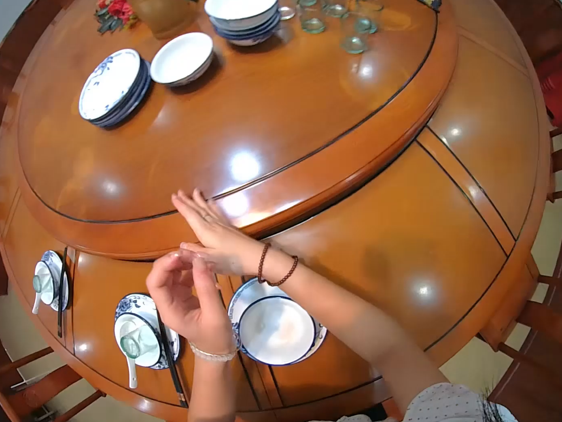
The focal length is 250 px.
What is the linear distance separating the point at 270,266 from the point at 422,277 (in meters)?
0.277

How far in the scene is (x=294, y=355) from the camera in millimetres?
335

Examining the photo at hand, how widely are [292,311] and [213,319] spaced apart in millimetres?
206

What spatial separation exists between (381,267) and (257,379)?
0.980 ft

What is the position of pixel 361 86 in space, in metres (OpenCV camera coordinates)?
(0.129, -0.198, 0.346)

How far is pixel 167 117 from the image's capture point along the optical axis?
1.263ft

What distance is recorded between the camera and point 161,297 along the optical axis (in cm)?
17.3

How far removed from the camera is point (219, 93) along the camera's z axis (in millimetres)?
376

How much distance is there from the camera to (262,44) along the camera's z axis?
370 millimetres

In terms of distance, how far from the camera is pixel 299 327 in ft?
1.189

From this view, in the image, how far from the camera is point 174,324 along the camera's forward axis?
18.0 centimetres

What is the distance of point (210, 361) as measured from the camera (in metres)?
0.212

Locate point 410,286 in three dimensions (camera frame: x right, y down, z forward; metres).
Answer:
(0.218, 0.125, 0.363)

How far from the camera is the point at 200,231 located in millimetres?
276

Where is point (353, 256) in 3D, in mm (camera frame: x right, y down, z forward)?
(118, 73, 387)
